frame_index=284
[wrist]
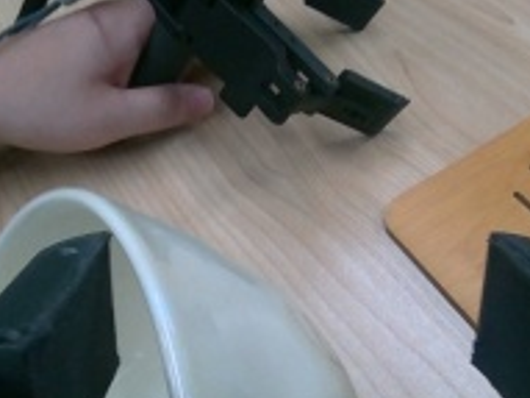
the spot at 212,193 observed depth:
12 inches
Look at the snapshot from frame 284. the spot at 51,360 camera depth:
3 inches
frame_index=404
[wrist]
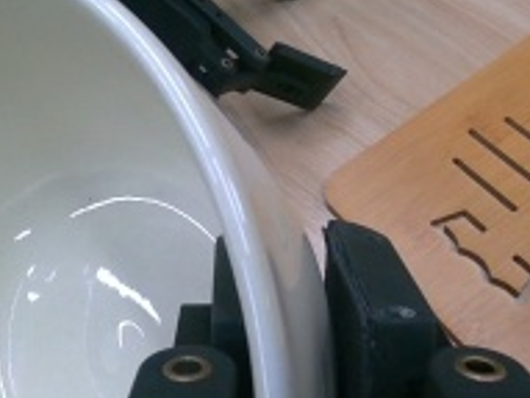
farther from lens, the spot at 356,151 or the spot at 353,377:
the spot at 356,151
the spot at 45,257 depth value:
7 inches
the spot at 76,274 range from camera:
7 inches
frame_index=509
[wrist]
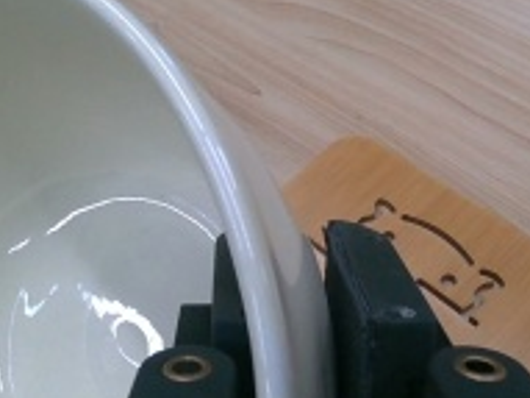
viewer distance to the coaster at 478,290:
9 inches
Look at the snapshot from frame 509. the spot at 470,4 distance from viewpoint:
13 inches
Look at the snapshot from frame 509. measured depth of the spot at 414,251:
10 inches
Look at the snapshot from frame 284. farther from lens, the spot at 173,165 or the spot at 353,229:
the spot at 173,165
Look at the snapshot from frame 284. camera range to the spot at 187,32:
10 inches
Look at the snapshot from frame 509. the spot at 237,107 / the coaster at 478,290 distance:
6 inches
